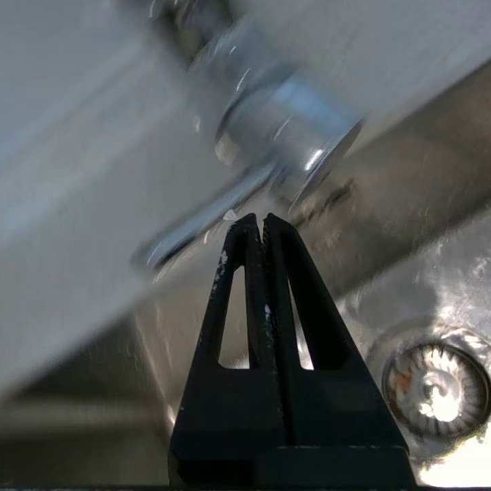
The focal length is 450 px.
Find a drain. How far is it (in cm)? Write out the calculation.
Location: (436, 379)
Edge pixels: (437, 343), (437, 437)
Span in the image = 437 - 343 = 94 px
Real span ≈ 7.9 cm
Distance from the camera = focal length × real span / span in the image = 450 × 7.9 / 94 = 37.8 cm
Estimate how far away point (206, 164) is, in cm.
27.0
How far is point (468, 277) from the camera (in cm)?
39.6
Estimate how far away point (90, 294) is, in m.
0.273
